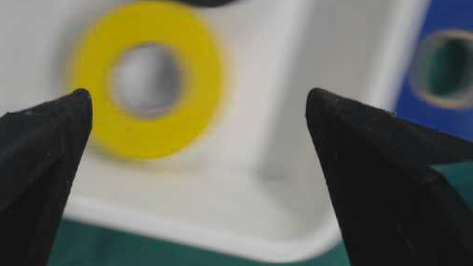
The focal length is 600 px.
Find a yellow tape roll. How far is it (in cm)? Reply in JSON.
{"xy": [166, 23], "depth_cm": 27.3}
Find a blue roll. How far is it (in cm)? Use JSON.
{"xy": [465, 19], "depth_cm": 27.3}
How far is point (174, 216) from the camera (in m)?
0.27
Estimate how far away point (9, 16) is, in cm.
29.4
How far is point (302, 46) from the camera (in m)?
0.29
